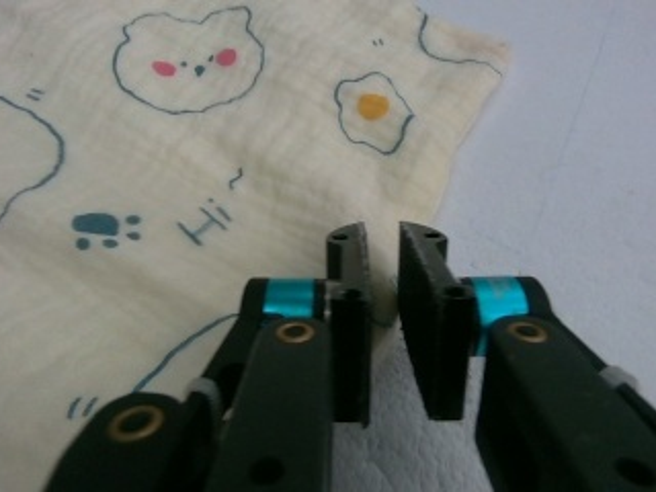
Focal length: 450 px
> So which is further, pixel (298, 134) or pixel (62, 380)? Format: JSON
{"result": "pixel (298, 134)"}
> So which is further, pixel (556, 140) or pixel (292, 230)? Format: JSON
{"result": "pixel (556, 140)"}
> So which is further, pixel (527, 113) or pixel (29, 394)? Format: JSON
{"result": "pixel (527, 113)"}
